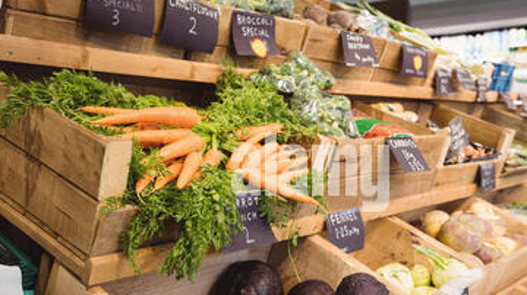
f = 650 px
Query: Could you estimate how far the bunch of carrot at column 163, row 140 is from the camera? Roughly is fine.
Result: 44 inches
Query: To pick up the carrot at column 155, row 117, how wide is it across? Roughly is fine.
Result: 1 inch
Query: Actual length of the carrot at column 155, row 117, please. Roughly is fine.
Result: 7 inches
